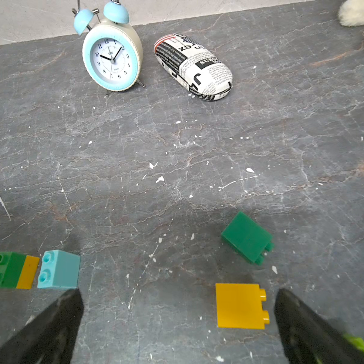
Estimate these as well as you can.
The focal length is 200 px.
1. What is the remaining forward travel for the fingers to reach the dark green brick at pixel (245, 235) (cm)?
Approximately 9.6 centimeters.
2. For alignment with the dark green brick at pixel (245, 235), what lateral step should the arm take (cm)?
6.2 centimeters right to line up with the dark green brick at pixel (245, 235).
